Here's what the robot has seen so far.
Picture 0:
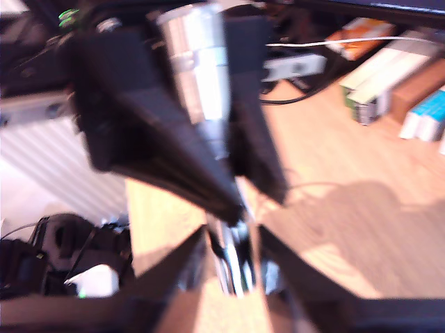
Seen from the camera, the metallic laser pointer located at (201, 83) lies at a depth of 10.4 cm.
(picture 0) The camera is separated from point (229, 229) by 11.0 cm.
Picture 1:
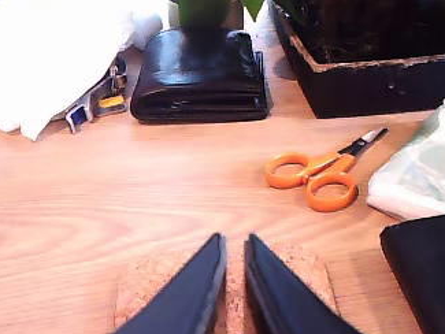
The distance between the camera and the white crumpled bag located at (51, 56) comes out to 43.1 cm.
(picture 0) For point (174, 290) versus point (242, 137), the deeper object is point (242, 137).
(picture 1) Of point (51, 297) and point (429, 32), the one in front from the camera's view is point (51, 297).
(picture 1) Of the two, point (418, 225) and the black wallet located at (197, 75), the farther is the black wallet located at (197, 75).
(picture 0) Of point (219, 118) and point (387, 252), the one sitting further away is point (387, 252).
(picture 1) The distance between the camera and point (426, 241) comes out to 28.4 cm.
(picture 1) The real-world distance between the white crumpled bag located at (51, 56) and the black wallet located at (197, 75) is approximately 10.3 cm.
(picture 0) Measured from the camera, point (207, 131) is 10.5 cm away.
